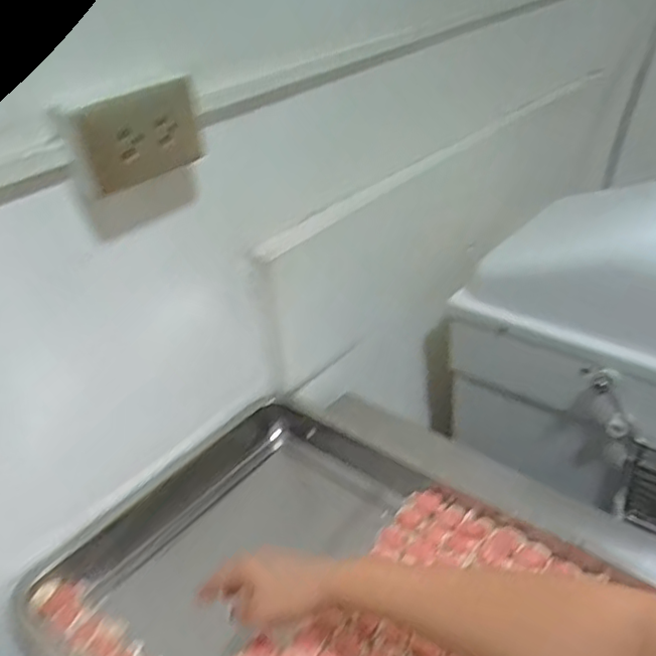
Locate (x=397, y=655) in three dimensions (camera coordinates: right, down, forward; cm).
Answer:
(6.1, 28.7, 54.2)

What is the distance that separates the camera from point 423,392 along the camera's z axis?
101.8cm

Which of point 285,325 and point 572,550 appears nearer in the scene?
point 572,550

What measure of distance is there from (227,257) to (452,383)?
439 millimetres

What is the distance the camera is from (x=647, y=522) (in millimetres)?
844

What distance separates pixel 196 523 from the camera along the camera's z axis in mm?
803

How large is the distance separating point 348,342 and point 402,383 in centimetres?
11.3

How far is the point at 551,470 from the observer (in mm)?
926

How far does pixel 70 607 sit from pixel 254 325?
362mm

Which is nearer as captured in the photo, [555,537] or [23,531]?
[555,537]

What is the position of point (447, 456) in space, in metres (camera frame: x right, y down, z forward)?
(0.140, 0.150, 0.725)

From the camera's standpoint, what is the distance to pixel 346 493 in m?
0.741

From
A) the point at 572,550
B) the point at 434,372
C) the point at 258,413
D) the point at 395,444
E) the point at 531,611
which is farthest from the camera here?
the point at 434,372

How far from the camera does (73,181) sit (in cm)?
53.3

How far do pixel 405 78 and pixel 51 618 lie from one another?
3.538 ft

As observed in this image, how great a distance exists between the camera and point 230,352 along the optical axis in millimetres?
785

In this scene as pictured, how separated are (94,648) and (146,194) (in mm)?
425

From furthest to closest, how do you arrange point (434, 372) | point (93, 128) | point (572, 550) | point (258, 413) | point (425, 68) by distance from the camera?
point (425, 68), point (434, 372), point (258, 413), point (572, 550), point (93, 128)

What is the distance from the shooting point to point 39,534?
0.794 m

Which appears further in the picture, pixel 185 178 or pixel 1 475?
pixel 1 475

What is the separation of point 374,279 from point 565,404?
0.334 m

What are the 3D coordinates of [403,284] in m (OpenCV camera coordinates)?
(0.116, -0.067, 0.946)

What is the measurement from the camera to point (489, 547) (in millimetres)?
616
